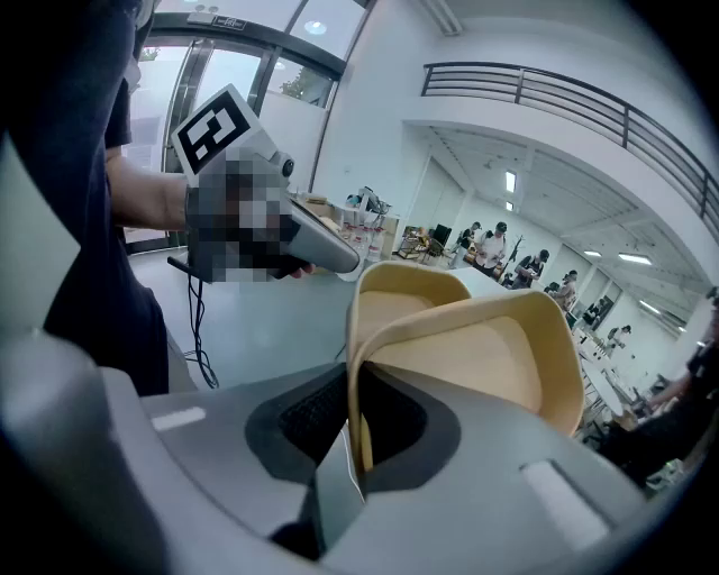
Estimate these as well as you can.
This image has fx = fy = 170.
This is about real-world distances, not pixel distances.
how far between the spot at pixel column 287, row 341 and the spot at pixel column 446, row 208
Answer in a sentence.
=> That's roughly 6.00 m.
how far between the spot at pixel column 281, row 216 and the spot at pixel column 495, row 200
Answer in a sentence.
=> That's roughly 7.04 m.
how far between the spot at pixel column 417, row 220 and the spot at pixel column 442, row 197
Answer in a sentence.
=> That's roughly 1.31 m.
